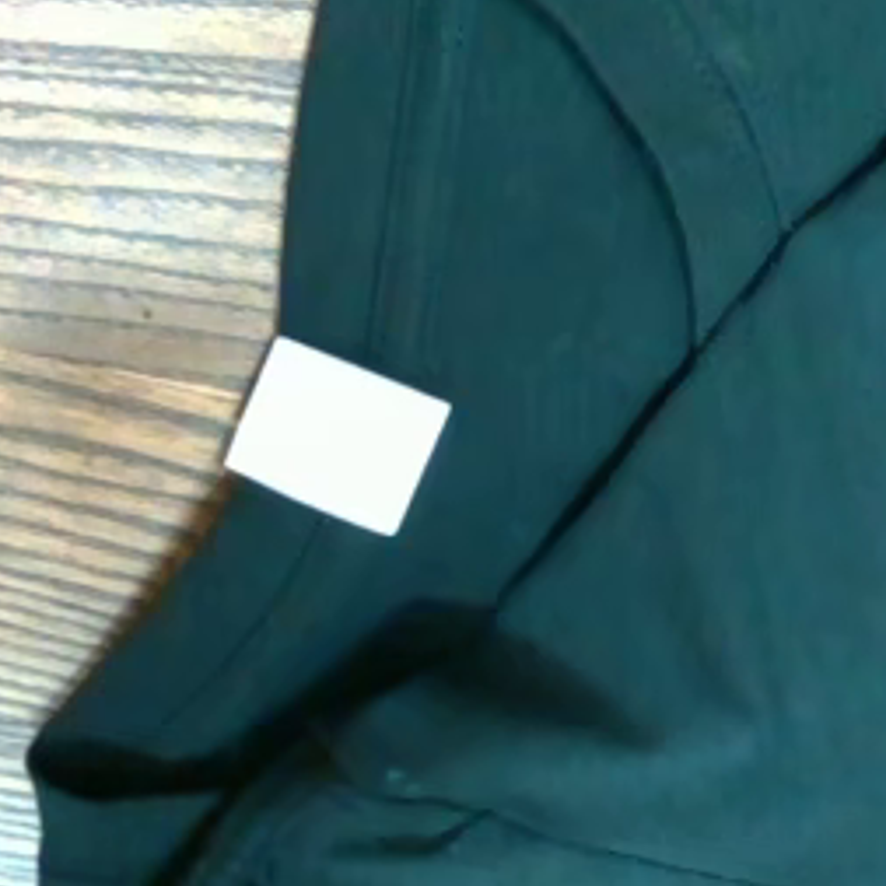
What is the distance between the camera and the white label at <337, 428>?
about 21.2 centimetres
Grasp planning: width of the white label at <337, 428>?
about 3.4 centimetres
